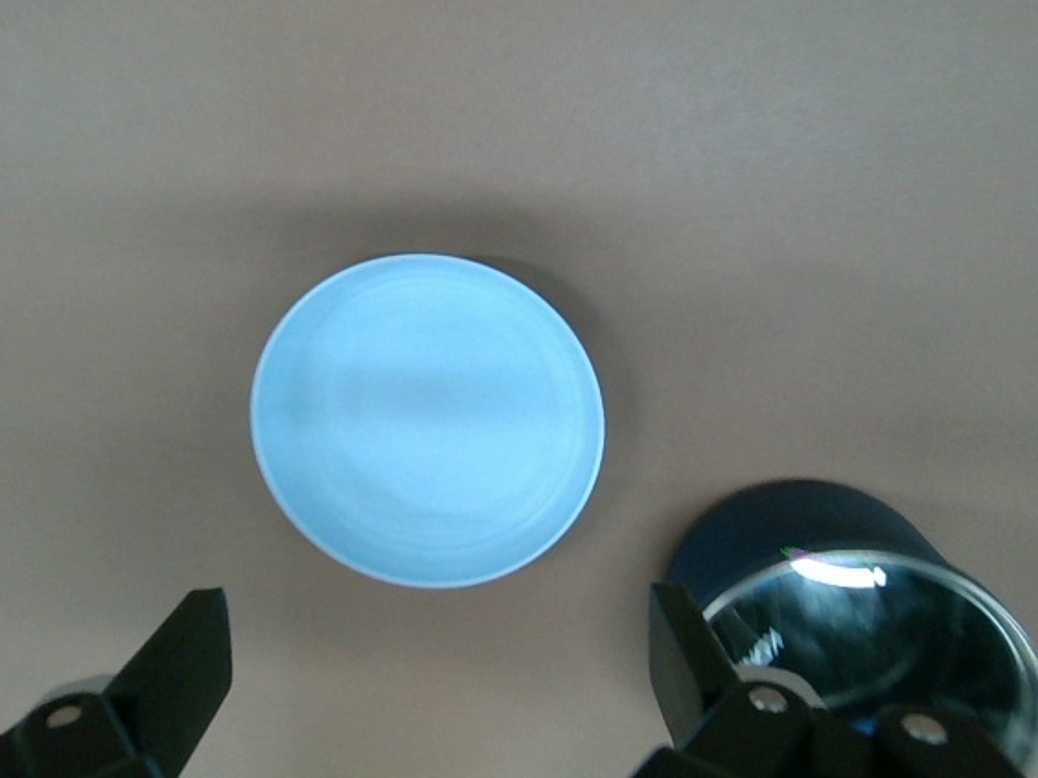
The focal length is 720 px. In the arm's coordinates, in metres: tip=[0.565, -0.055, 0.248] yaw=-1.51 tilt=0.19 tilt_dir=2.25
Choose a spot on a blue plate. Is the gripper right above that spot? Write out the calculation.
Blue plate: at (431, 418)
Where the gripper would land: (528, 350)
Gap right in the picture ≈ -0.057 m
Gap up in the picture ≈ -0.043 m
Picture right, in the arm's axes = (cos(yaw), sin(yaw)) = (cos(-1.51), sin(-1.51)) = (0.061, -0.998)
Picture up, in the arm's axes = (-sin(yaw), cos(yaw)) = (0.998, 0.061)
Move = gap right × picture right + gap up × picture up = -0.057 × (0.061, -0.998) + (-0.043) × (0.998, 0.061) = (-0.046, 0.054) m
Goal = tip + move = (0.565, -0.055) + (-0.046, 0.054) = (0.519, -0.001) m
Distance to move = √((-0.046)² + 0.054²) = 0.071 m
Lined up (within 0.02 m)? 0.071 ≥ 0.02, so no
